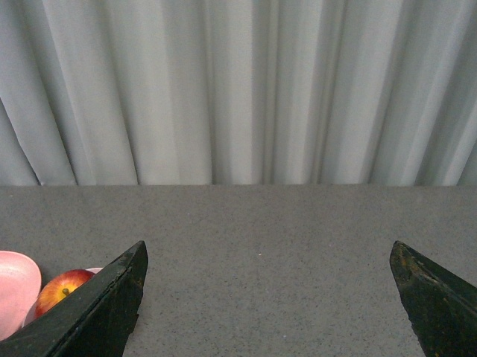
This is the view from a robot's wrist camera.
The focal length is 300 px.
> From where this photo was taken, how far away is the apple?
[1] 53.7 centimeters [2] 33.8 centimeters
[2] 33.8 centimeters
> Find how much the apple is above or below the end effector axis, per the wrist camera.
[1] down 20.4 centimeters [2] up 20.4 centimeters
[1] down 20.4 centimeters
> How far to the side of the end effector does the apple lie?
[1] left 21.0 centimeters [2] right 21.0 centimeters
[1] left 21.0 centimeters
